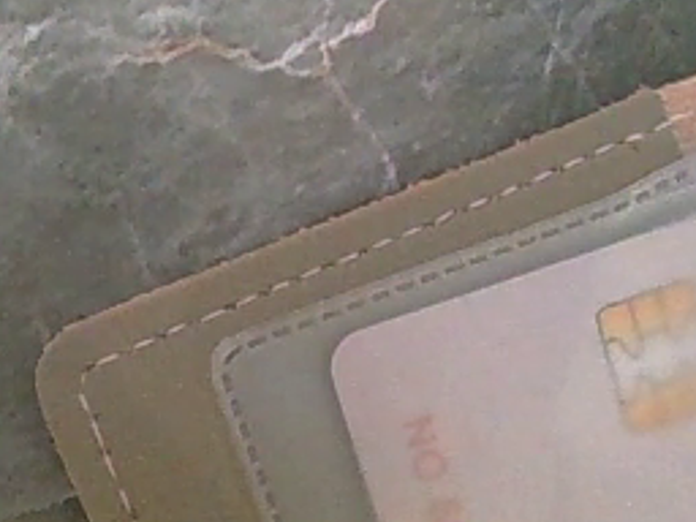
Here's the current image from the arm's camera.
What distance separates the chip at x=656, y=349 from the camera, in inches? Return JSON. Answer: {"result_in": 3.7}
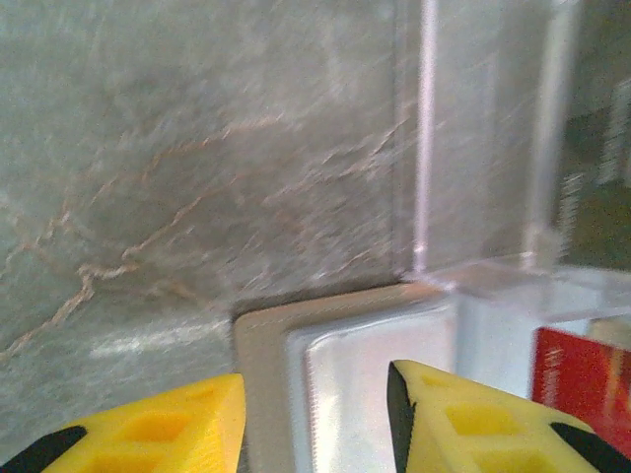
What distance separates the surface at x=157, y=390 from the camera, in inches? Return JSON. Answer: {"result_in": 4.8}
